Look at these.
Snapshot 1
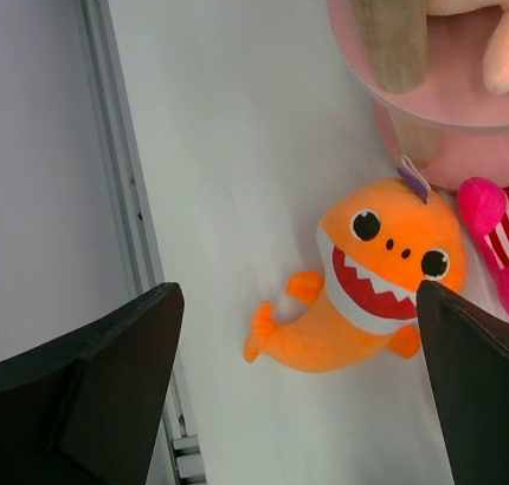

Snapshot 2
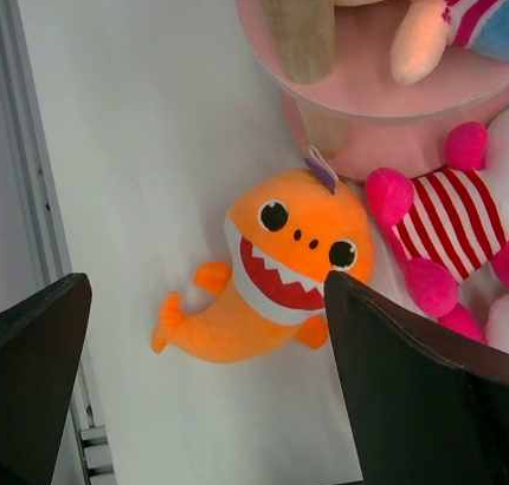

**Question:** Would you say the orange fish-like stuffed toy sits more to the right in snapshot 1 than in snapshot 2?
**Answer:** Yes.

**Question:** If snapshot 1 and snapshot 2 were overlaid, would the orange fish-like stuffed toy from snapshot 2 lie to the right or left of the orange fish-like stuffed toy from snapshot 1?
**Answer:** Left.

